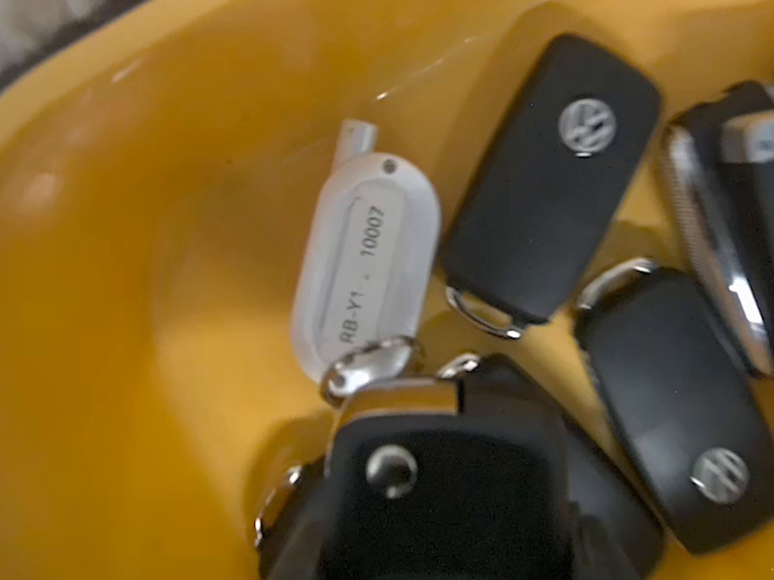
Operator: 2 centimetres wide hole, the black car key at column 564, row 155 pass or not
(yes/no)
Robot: no
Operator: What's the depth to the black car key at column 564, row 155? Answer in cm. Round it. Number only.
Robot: 14
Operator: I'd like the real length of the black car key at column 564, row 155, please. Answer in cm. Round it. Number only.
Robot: 7
